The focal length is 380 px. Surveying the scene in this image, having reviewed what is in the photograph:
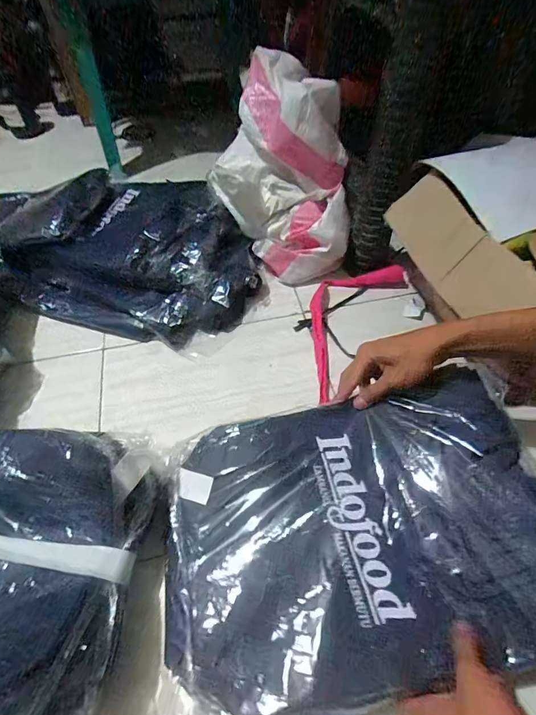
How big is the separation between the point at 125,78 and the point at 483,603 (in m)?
1.541

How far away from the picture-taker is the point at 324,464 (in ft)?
1.551

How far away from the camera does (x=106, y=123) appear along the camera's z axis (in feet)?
3.554

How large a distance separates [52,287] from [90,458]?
0.488 m

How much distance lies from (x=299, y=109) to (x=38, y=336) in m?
0.643

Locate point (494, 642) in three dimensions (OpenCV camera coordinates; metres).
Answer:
(0.214, 0.271, 0.342)

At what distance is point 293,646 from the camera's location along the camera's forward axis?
1.140 feet

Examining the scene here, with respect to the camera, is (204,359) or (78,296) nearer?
(204,359)

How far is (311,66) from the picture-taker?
2.432 ft

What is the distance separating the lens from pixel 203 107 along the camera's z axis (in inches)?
47.25

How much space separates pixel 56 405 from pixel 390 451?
0.543m

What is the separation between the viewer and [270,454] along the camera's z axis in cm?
47.6

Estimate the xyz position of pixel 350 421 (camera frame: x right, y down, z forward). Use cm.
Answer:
(10.7, 8.4, 48.8)

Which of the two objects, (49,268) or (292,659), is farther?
(49,268)

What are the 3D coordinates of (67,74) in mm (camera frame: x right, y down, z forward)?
(-630, -884, 1265)

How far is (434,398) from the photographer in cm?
46.6

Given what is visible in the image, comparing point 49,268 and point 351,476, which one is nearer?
point 351,476

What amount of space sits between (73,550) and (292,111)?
745 millimetres

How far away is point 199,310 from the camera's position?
72.4 centimetres

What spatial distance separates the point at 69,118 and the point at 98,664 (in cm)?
165.1

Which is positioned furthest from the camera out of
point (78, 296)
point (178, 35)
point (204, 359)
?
point (178, 35)

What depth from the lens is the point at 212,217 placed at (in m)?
0.788

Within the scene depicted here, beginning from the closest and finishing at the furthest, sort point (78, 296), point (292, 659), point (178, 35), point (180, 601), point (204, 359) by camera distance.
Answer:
point (292, 659) → point (180, 601) → point (204, 359) → point (78, 296) → point (178, 35)
